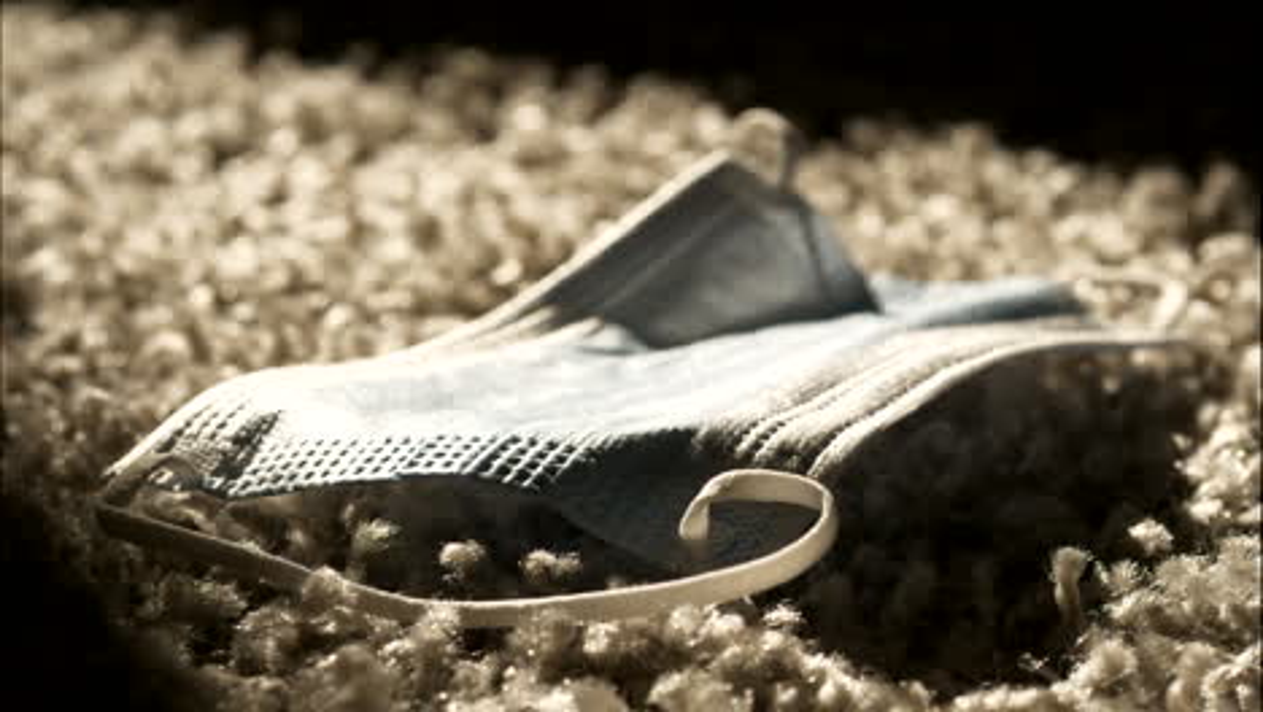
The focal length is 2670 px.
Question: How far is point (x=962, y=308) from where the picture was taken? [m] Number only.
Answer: 0.432

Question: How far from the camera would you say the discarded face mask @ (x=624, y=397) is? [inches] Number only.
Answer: 15.3

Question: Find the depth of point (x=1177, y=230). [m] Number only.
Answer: 0.510

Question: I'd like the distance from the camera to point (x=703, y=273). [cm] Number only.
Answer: 43.2

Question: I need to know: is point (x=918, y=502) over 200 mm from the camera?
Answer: yes

